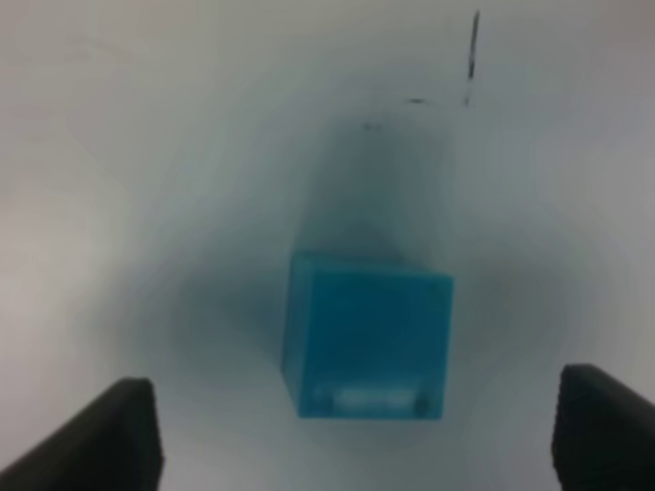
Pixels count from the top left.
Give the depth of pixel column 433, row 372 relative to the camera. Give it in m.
The depth at pixel column 433, row 372 is 0.164 m.
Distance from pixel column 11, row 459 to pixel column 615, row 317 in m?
The Euclidean distance from pixel column 615, row 317 to pixel column 11, row 459 measures 0.193 m.
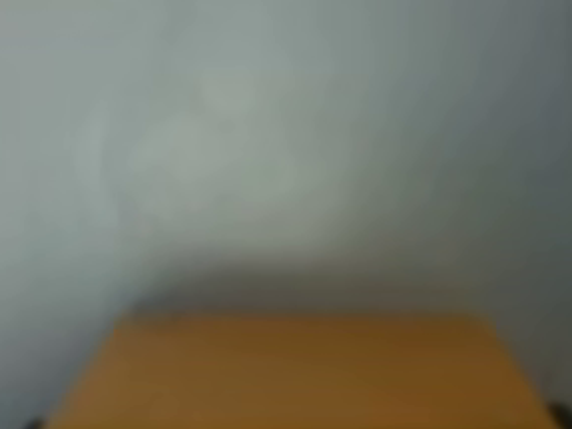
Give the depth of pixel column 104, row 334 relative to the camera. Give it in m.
The depth at pixel column 104, row 334 is 0.135 m.
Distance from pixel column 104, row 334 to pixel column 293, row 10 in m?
The Euclidean distance from pixel column 293, row 10 to pixel column 104, row 334 measures 0.041 m.
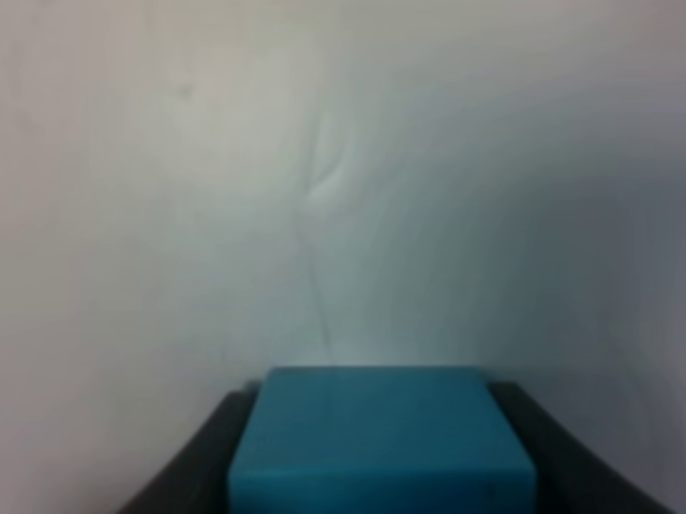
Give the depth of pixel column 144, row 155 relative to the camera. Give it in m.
The depth at pixel column 144, row 155 is 0.119 m.
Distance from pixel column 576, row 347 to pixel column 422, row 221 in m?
The Euclidean distance from pixel column 422, row 221 to pixel column 576, row 347 measures 0.037 m.
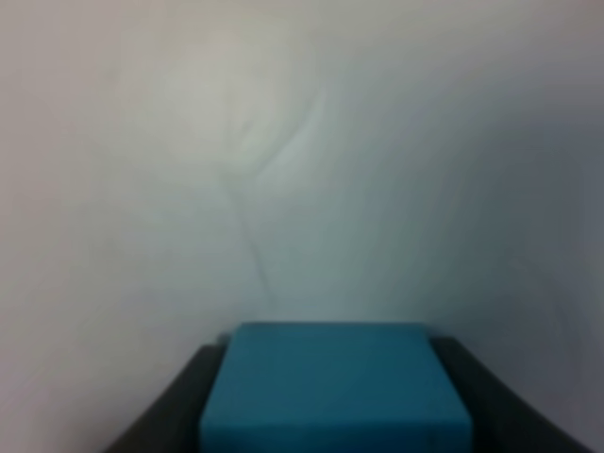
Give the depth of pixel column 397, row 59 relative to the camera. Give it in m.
The depth at pixel column 397, row 59 is 0.111 m.
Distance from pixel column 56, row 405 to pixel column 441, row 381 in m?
The Euclidean distance from pixel column 441, row 381 to pixel column 56, row 405 measures 0.083 m.
